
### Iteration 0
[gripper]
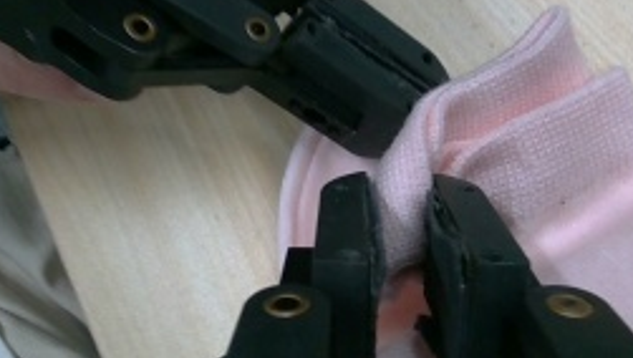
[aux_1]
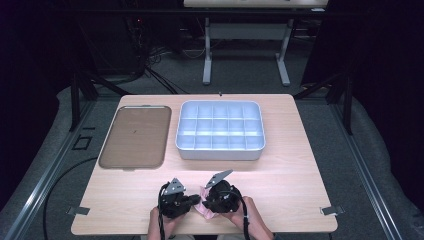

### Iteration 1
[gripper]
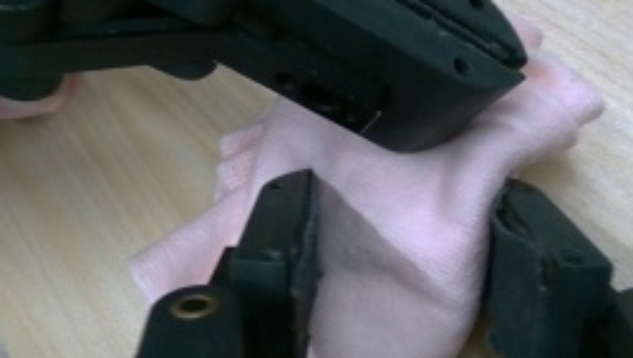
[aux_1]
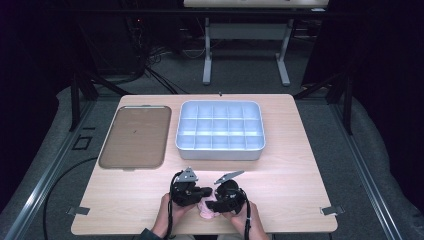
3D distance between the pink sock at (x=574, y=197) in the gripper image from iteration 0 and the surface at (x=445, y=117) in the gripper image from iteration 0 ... 2.8cm.
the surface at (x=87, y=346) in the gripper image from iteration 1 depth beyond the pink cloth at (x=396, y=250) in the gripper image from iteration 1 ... 5.4cm.
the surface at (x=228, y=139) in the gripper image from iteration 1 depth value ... 11.6cm.
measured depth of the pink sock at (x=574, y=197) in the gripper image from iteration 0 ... 9.6cm.
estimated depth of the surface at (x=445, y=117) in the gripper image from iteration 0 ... 9.3cm.
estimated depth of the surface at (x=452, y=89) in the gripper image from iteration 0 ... 9.4cm.
